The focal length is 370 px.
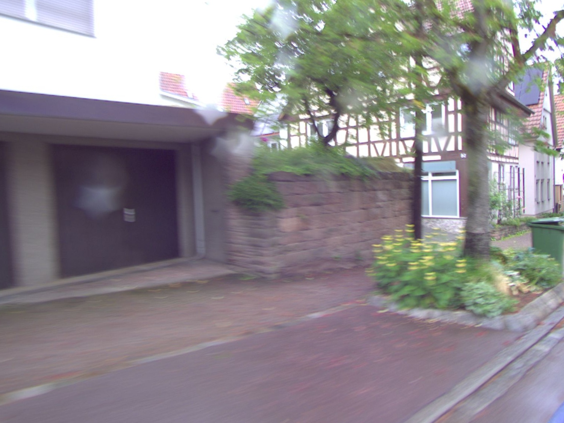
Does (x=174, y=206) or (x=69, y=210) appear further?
(x=174, y=206)

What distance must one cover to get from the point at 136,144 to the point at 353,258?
5025 millimetres

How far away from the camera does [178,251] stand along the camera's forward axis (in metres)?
8.29

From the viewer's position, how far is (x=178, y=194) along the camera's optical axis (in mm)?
8283

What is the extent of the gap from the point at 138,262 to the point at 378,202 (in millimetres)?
5233

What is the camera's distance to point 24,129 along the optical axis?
6283 millimetres

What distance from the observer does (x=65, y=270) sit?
6723 millimetres

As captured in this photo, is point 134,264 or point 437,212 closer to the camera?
point 134,264

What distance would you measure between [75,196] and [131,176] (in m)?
1.09

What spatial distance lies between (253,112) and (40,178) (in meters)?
3.92

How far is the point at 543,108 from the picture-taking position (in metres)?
23.4

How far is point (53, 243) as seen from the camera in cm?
661

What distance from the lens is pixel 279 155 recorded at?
7.52 m

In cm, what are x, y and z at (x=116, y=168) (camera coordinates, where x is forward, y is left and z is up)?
(732, 323, 81)

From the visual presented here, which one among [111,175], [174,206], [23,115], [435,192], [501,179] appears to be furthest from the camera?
[501,179]

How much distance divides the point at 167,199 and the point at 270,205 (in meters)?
2.78

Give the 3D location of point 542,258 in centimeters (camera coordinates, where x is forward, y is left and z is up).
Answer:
(593, -417, -72)

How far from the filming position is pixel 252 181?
21.6 ft

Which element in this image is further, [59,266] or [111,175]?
[111,175]

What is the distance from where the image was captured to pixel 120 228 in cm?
742

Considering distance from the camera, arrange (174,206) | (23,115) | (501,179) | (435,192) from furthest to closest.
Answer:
(501,179) → (435,192) → (174,206) → (23,115)

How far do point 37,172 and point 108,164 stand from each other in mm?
1173

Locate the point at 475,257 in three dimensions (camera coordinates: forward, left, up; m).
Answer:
(5.85, -3.04, -0.69)
